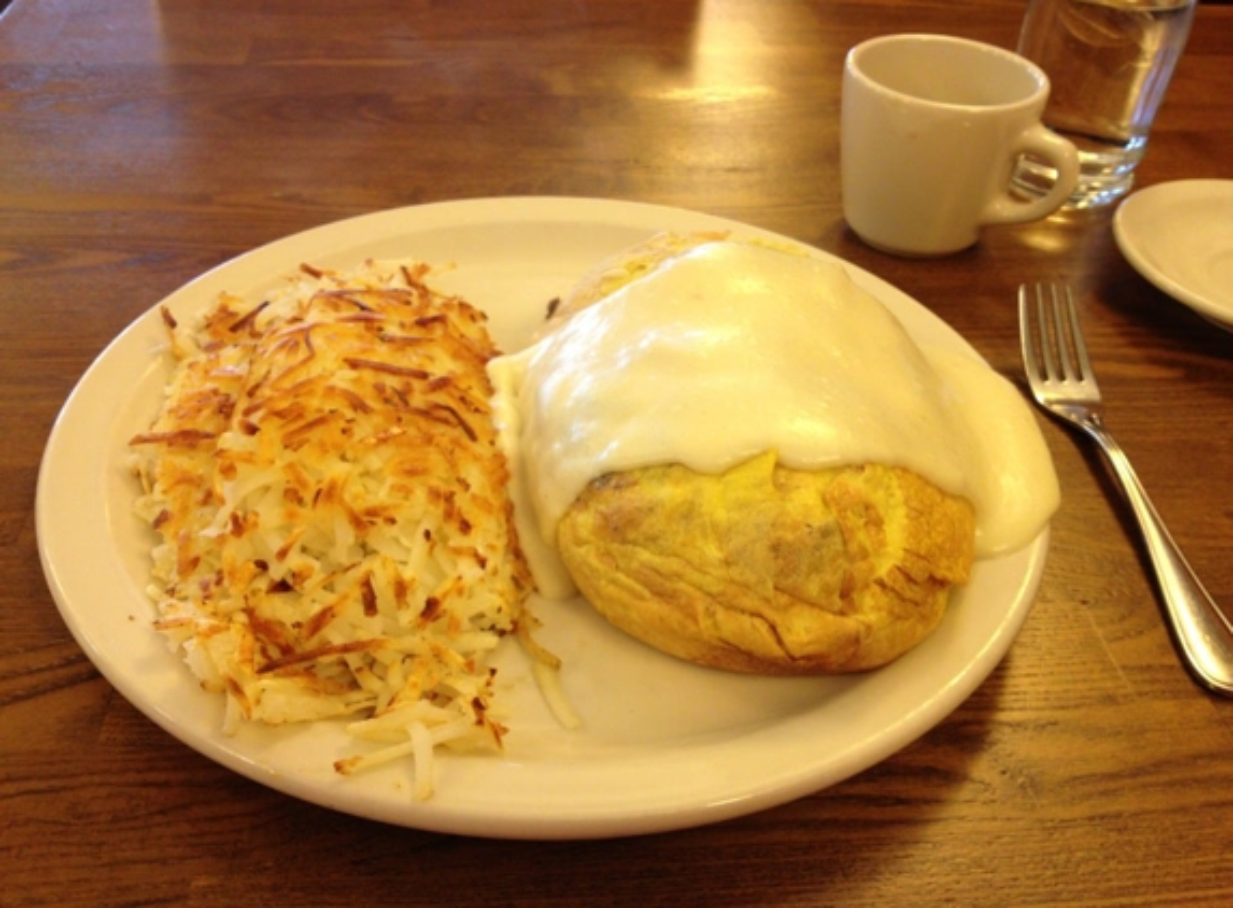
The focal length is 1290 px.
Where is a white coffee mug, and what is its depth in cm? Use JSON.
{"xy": [943, 143], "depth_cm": 53.9}
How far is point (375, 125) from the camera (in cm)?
67.2
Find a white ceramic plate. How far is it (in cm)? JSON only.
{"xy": [605, 672], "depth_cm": 38.6}
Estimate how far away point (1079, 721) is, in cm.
38.5
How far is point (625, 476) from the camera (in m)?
0.39
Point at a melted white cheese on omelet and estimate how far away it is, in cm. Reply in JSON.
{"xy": [756, 396], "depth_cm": 38.3}
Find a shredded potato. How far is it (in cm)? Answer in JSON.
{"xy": [338, 513], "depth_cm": 38.5}
